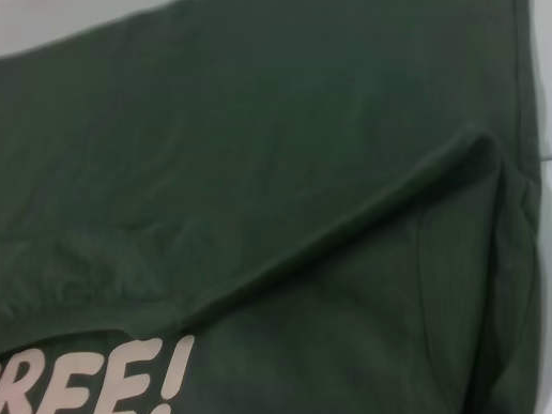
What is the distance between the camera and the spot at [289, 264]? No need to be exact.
Close to 14 inches.

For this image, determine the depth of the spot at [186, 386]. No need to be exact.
13 inches from the camera.

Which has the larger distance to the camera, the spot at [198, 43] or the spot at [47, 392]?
The farther one is the spot at [198, 43].

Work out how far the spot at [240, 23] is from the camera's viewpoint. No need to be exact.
Estimated at 21 inches.

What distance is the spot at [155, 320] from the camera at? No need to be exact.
Its depth is about 14 inches.

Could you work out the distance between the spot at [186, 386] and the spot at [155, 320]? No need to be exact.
approx 2 inches

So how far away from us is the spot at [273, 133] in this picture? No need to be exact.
It's roughly 17 inches from the lens.

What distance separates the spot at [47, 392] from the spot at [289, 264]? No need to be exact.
I get 6 inches.

